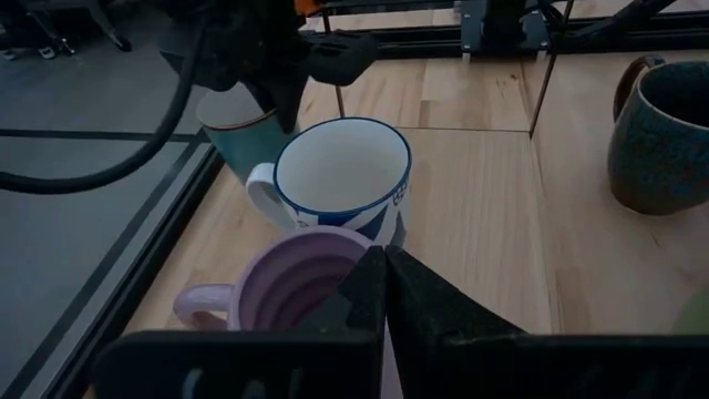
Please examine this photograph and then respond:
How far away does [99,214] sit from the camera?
5.677 feet

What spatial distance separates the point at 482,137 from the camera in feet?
1.229

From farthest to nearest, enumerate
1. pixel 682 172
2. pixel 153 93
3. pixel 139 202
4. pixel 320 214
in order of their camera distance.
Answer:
pixel 153 93 → pixel 139 202 → pixel 682 172 → pixel 320 214

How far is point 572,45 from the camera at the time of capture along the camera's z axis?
0.525 m

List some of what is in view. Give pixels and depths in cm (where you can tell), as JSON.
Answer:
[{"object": "white patterned mug", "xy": [345, 178], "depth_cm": 21.6}, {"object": "purple mug", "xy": [300, 282]}]

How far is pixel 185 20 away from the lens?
0.224 metres

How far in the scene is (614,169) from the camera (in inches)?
13.18

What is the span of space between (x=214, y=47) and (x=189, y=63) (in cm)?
1.8

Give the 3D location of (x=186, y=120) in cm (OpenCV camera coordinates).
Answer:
(-104.4, -50.7, 218.5)

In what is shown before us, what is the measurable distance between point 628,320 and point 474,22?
496mm

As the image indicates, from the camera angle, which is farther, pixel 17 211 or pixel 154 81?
pixel 154 81

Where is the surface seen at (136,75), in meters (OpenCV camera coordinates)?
(-1.665, -0.961, 2.684)

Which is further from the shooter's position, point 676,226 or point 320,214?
point 676,226

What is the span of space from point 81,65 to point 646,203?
3.824m

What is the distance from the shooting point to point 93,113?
2.410m

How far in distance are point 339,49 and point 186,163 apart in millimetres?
1878

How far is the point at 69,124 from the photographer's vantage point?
7.723 ft

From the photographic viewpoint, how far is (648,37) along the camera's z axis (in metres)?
0.502
